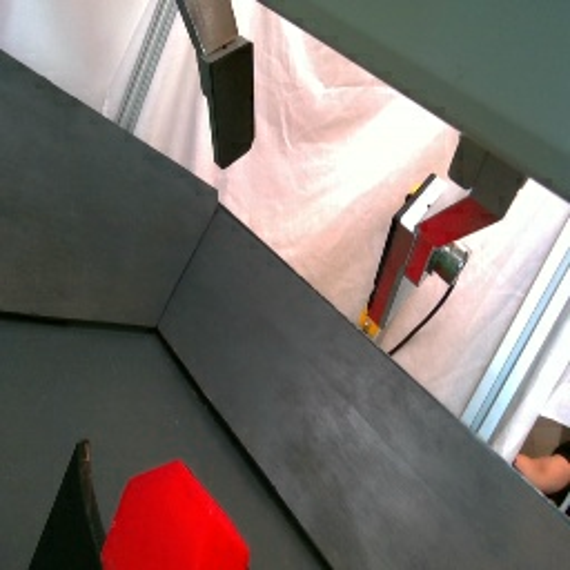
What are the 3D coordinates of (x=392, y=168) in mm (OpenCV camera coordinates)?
(194, -151, 587)

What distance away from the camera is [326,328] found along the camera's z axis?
1.578 feet

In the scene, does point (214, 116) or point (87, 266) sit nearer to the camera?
point (214, 116)

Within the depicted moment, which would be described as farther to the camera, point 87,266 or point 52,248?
point 87,266

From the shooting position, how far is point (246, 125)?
149mm

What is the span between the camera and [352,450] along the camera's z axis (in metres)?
0.390

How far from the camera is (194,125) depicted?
83.5 centimetres

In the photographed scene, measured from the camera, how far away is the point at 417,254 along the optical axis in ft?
0.355

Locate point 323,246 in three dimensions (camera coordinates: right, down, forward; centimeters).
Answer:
(8.1, -5.5, 62.2)

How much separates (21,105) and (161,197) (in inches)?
7.32

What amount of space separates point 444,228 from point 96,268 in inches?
16.16

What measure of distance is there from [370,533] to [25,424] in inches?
12.40

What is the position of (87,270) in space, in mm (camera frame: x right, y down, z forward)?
(-222, -15, 405)

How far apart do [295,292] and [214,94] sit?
38.8 cm

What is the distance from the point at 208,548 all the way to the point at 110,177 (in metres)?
0.394

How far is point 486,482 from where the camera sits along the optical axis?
1.225 ft

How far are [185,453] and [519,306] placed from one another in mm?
455

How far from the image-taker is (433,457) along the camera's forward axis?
38.7cm

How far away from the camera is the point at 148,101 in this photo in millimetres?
915

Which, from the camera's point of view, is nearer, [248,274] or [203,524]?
[203,524]

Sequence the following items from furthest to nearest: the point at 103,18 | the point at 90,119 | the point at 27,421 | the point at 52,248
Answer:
the point at 103,18, the point at 90,119, the point at 52,248, the point at 27,421

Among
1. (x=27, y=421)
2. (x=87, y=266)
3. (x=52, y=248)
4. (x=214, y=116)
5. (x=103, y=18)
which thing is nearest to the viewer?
(x=214, y=116)

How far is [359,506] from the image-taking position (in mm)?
359
